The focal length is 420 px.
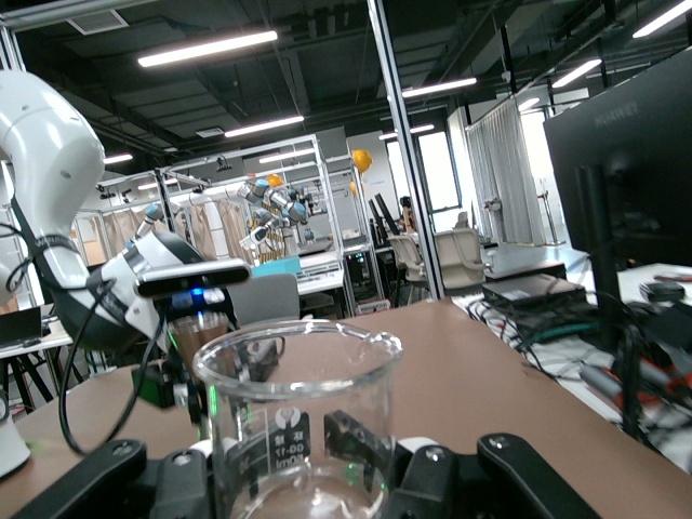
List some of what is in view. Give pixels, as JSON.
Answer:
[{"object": "glass cup", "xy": [293, 415]}]

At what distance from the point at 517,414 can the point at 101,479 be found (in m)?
0.601

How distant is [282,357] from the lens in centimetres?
12.6

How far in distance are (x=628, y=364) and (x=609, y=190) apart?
0.383 meters

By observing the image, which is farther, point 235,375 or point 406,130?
point 406,130

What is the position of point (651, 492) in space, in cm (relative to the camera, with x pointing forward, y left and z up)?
(39.8, -29.0, -22.2)

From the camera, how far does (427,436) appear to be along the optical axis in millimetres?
582

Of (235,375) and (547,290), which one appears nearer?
(235,375)

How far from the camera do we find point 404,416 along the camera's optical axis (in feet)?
2.137

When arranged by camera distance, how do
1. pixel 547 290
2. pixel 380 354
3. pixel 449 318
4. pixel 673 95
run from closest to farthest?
1. pixel 380 354
2. pixel 673 95
3. pixel 547 290
4. pixel 449 318

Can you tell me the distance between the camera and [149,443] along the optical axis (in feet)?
2.454

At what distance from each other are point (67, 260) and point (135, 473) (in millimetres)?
539

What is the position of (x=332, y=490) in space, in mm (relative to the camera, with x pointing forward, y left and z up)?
(90, 3, -50)

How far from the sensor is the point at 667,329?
678mm

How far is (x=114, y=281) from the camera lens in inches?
18.56

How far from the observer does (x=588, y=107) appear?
0.788 meters

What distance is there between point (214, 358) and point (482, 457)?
0.073 meters

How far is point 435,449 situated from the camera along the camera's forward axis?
113mm
